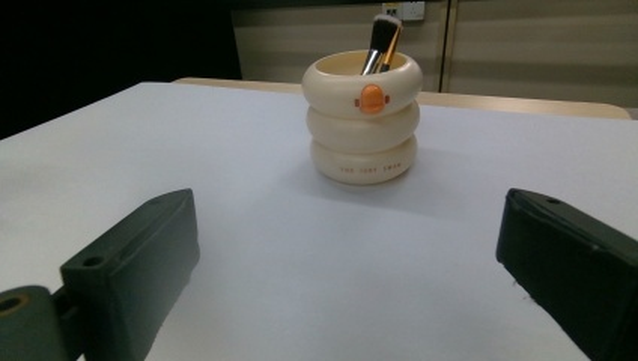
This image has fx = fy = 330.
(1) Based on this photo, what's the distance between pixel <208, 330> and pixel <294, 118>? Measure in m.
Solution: 0.302 meters
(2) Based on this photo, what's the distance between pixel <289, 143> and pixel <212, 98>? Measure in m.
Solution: 0.231 meters
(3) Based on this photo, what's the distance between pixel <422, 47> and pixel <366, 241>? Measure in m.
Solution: 1.396 meters
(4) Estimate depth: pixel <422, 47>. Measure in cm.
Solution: 142.0 centimeters
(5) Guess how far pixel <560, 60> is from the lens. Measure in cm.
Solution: 124.8 centimeters
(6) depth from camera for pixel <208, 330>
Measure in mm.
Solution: 195 millimeters
